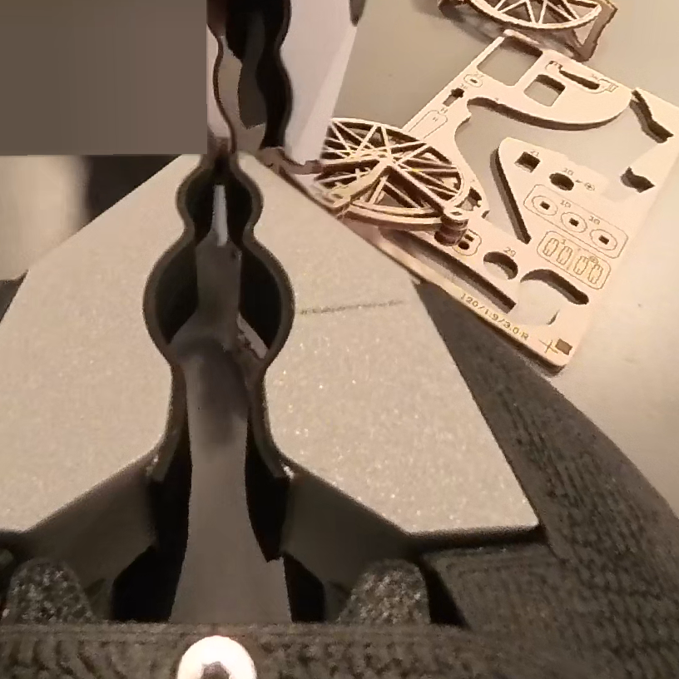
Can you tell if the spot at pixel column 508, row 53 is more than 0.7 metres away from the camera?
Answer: No
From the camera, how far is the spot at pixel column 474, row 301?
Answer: 0.223 metres
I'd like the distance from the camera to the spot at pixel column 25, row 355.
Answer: 0.080 metres
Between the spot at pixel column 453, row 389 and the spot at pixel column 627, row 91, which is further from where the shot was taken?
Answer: The spot at pixel column 627, row 91
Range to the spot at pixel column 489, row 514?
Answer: 0.074 metres
